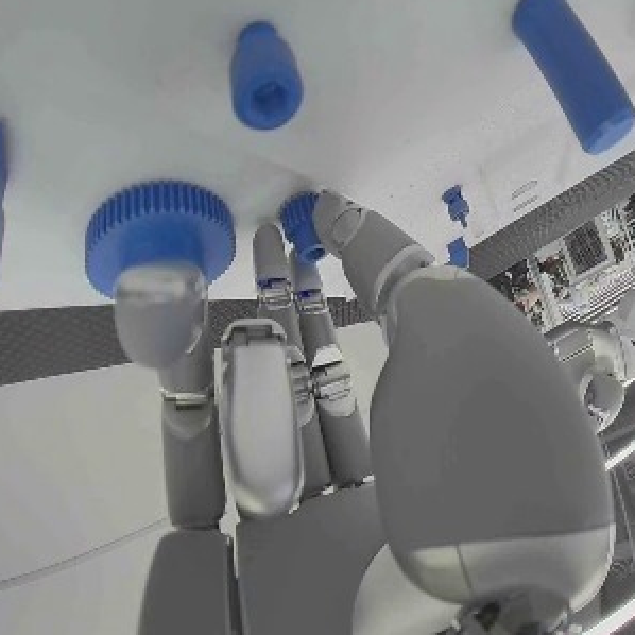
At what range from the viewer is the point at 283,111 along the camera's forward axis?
0.172 ft

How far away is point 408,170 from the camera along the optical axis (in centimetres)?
12.9

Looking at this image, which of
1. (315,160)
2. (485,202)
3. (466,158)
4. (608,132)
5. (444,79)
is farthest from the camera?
(485,202)

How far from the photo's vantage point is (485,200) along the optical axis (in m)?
0.191

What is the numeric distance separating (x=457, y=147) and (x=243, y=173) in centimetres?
10.2

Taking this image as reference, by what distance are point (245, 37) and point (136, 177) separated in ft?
0.183

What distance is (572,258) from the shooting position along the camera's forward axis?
2119 mm

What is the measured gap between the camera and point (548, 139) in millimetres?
129

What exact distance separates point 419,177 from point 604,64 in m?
0.103

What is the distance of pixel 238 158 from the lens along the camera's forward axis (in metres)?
0.093

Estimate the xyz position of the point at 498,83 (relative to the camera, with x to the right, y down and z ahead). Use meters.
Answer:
(0.060, -0.068, 0.075)

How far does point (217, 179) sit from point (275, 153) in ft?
0.077

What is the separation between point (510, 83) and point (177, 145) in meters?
0.113

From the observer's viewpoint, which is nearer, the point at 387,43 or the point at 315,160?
the point at 387,43

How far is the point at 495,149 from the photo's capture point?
0.133m

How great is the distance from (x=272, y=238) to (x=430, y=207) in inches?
4.30

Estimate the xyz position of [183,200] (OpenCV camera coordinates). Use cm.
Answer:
(-4.7, -3.1, 9.3)

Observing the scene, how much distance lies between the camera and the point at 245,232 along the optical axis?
137 mm

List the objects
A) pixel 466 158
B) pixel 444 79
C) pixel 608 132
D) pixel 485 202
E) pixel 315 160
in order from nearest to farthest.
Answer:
pixel 608 132 < pixel 444 79 < pixel 315 160 < pixel 466 158 < pixel 485 202

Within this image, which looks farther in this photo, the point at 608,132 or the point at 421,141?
the point at 421,141

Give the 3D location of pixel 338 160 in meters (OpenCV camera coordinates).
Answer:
(0.007, -0.049, 0.106)

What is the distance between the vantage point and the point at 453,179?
0.497 ft

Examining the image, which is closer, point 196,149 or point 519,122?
point 196,149
